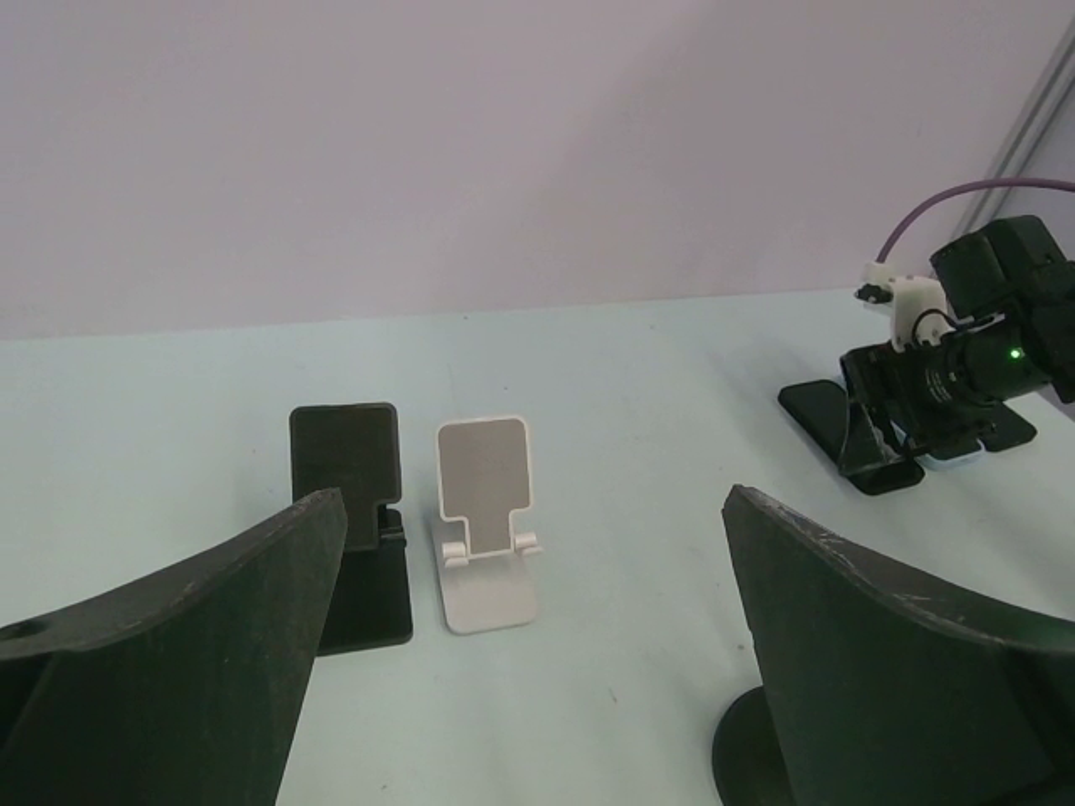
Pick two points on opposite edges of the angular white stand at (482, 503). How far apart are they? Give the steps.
True size ≈ 14.9 cm
Edge pixels: (474, 420), (495, 629)
Apparent size = √((495 − 474)² + (629 − 420)²) = 210 px
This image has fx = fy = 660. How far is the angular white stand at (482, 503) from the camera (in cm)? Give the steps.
Distance from the camera = focal length × true size ÷ apparent size = 660 × 14.9 ÷ 210 = 46.8 cm
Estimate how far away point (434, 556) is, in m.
0.501
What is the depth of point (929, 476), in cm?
63.1
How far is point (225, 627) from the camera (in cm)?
9.3
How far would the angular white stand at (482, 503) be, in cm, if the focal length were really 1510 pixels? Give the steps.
Distance from the camera = focal length × true size ÷ apparent size = 1510 × 14.9 ÷ 210 = 107.1 cm
